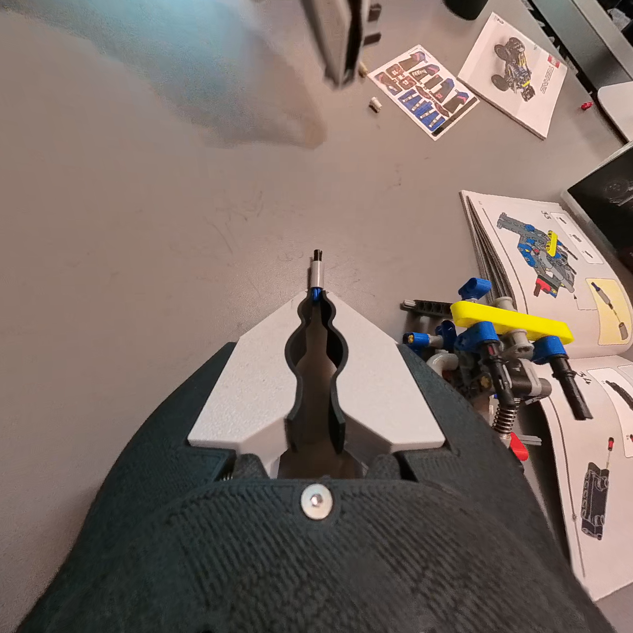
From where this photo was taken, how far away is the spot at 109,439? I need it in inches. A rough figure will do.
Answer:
~5 inches
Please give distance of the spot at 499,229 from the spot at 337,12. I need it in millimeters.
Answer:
~164 millimeters
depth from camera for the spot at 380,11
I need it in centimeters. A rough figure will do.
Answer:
~25 centimeters
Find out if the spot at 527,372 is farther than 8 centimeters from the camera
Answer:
Yes
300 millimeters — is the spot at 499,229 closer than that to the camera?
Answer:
Yes
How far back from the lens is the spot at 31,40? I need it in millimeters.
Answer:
~157 millimeters
